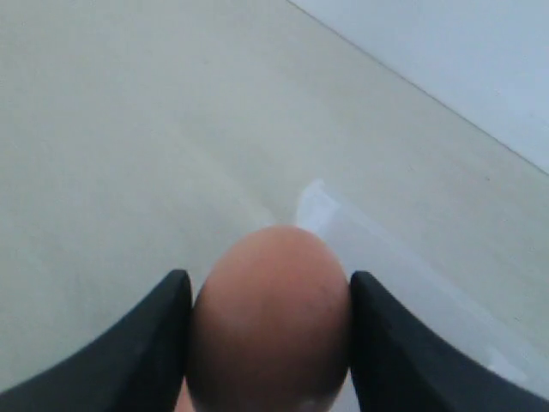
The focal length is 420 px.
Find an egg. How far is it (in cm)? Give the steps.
Location: (271, 319)
Edges: (191, 319), (350, 319)
Size in the image = 350 − 191 = 159 px
Real size ≈ 3.9 cm
Distance = focal length × real size ÷ size in the image = 420 × 3.9 ÷ 159 = 10.3 cm
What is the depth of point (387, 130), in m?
0.434
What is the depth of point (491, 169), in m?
0.415
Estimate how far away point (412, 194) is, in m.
0.392
